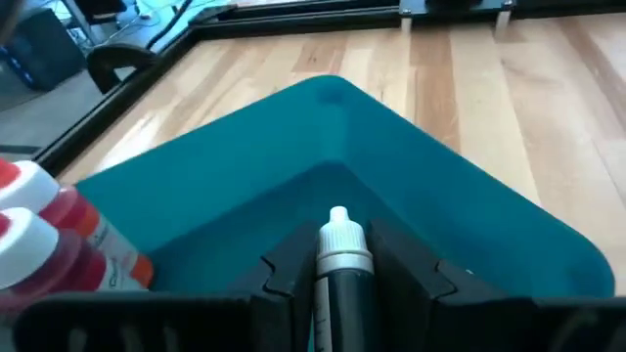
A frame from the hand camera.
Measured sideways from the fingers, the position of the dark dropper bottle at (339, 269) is 0.3cm to the left.
